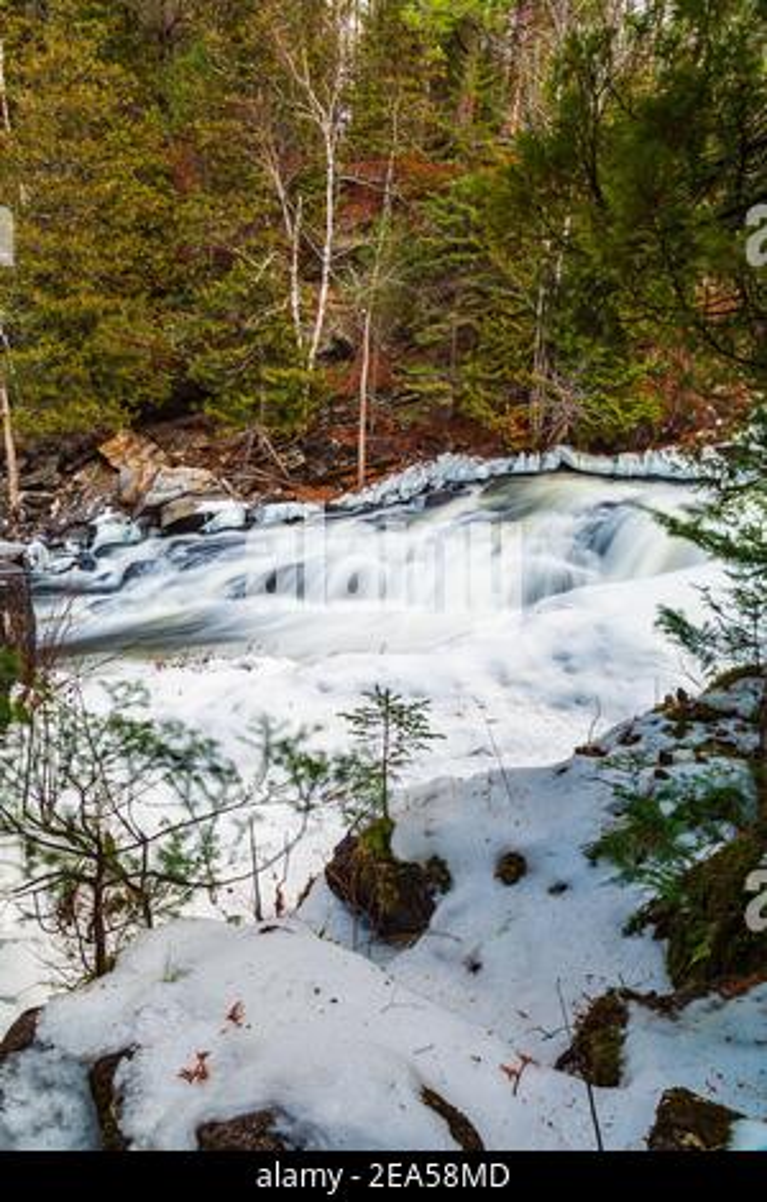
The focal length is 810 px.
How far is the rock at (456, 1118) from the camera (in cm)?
192.2
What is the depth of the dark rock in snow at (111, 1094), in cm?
198.1
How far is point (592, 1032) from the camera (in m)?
2.63
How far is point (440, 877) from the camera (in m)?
4.18
